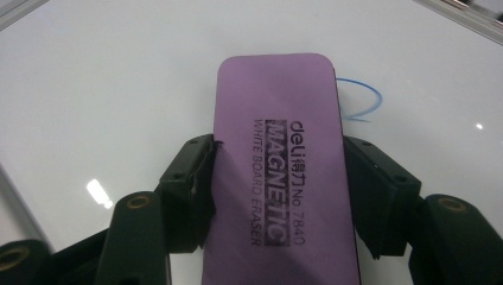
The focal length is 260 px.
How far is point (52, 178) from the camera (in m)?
0.13
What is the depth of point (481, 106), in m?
0.13
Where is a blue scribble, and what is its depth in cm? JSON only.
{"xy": [354, 116], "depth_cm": 13.1}
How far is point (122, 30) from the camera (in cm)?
16.5
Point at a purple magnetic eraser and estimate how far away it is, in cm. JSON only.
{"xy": [280, 241], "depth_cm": 7.6}
